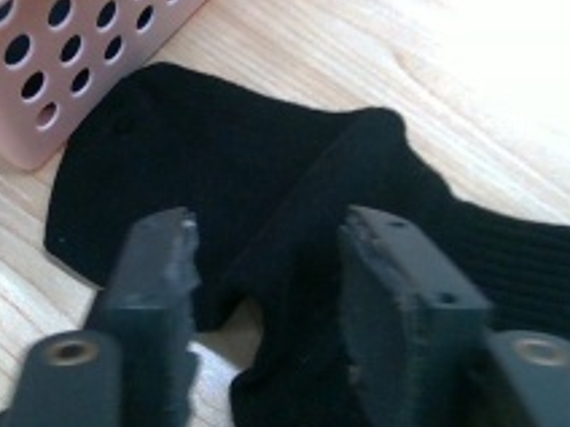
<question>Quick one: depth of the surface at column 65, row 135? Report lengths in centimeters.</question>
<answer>18.2 centimeters</answer>
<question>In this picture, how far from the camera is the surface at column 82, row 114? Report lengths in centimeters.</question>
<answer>18.3 centimeters</answer>
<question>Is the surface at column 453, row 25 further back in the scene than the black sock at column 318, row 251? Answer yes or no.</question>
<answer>yes</answer>
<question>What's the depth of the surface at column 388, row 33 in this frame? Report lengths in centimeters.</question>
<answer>21.7 centimeters</answer>
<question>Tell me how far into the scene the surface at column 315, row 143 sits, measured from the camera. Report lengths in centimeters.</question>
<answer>19.1 centimeters</answer>
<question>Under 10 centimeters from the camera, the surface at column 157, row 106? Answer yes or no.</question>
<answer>no</answer>
